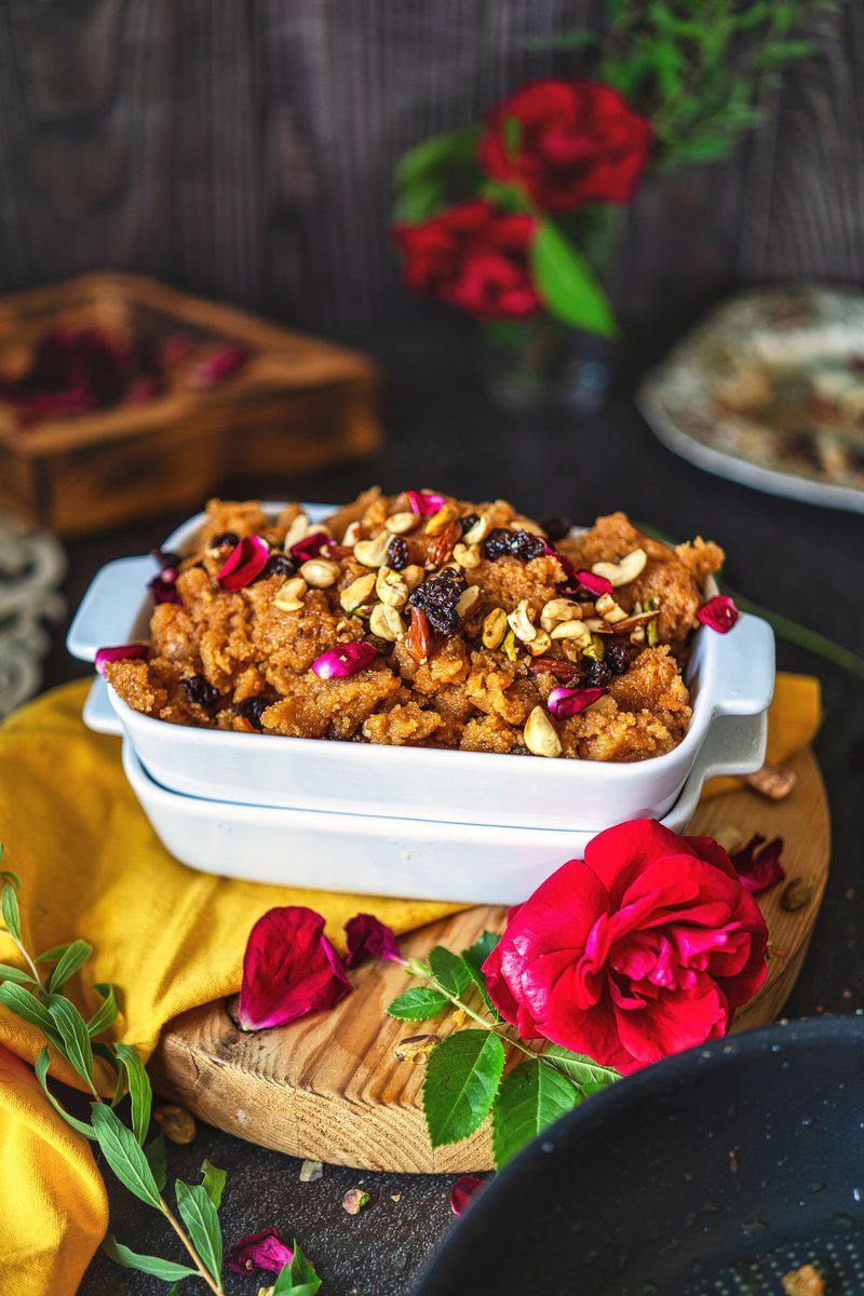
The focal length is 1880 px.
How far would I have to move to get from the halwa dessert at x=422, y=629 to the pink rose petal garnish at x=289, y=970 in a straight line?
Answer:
Around 4.3 inches, point to point.
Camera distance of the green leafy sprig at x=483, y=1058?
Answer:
It's about 20.9 inches away.
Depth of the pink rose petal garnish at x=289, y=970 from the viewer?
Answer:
The camera is 22.3 inches from the pink rose petal garnish at x=289, y=970.
